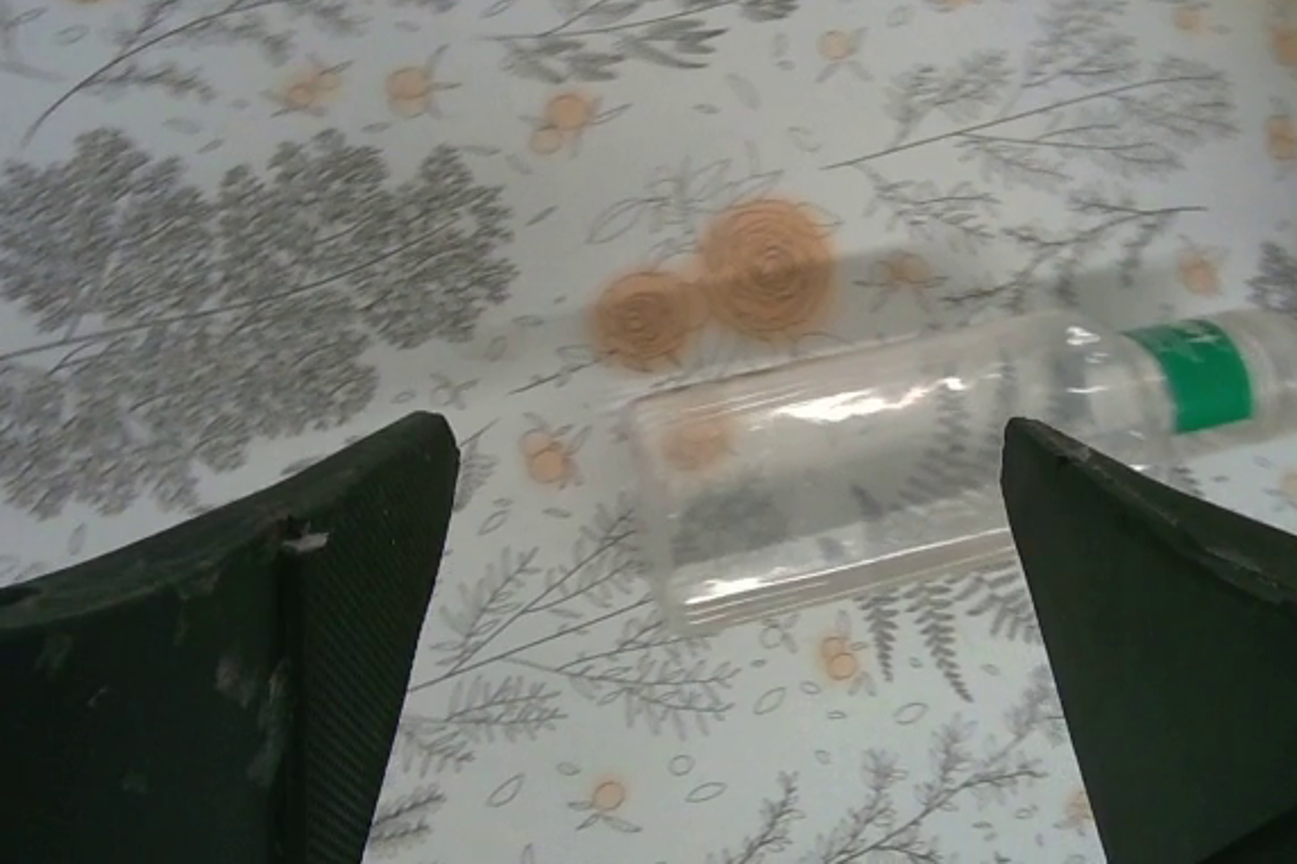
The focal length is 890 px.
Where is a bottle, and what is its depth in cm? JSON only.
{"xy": [812, 479], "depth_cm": 27.7}
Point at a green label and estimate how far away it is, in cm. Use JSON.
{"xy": [1202, 363], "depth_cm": 24.7}
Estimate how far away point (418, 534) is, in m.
0.131
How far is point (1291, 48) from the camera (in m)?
0.323
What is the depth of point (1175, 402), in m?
0.244
